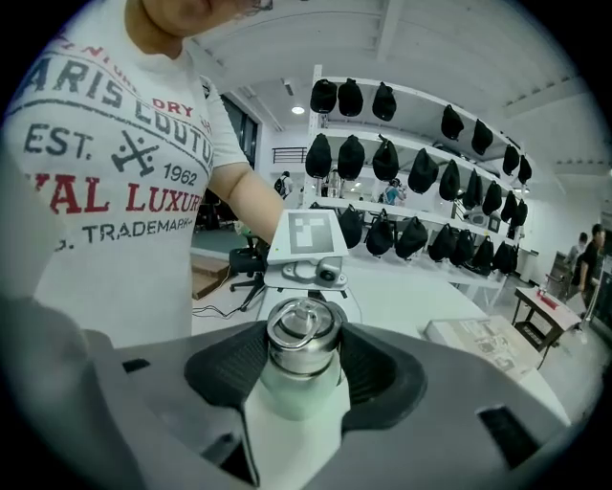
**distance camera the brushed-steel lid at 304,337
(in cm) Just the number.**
7.9

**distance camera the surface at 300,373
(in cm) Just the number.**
8.1

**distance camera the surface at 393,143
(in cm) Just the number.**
64.5

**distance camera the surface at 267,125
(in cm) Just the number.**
475.1

